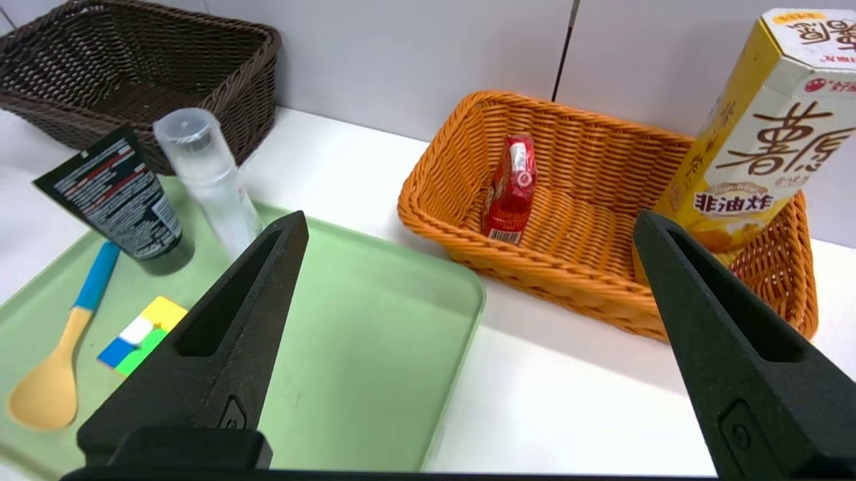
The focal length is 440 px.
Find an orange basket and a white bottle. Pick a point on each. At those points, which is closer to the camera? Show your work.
Orange basket: at (607, 159), depth: about 41.6 cm
White bottle: at (188, 134), depth: about 28.4 cm
Compare the depths: 28.4 < 41.6
Answer: white bottle
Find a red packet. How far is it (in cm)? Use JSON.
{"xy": [515, 176], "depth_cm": 33.7}
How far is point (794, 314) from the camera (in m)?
0.28
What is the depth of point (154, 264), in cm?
38.2
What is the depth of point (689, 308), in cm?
9.8
